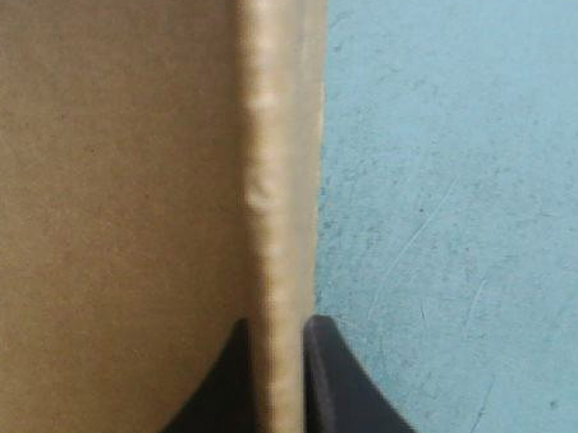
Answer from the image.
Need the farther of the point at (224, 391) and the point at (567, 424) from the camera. the point at (567, 424)
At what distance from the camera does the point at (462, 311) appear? 0.335 metres
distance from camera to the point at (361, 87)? 0.357 metres
